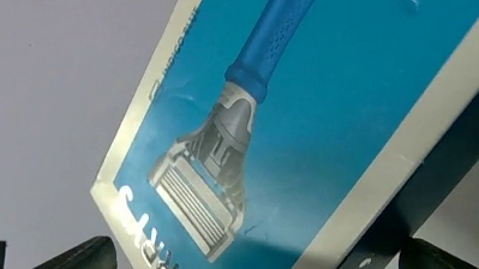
| the box near (339,27) distance from fingertips (mm) | 69 |
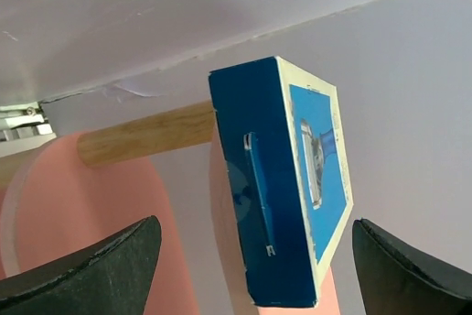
| the blue razor box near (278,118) distance from fingertips (mm) | 46 |
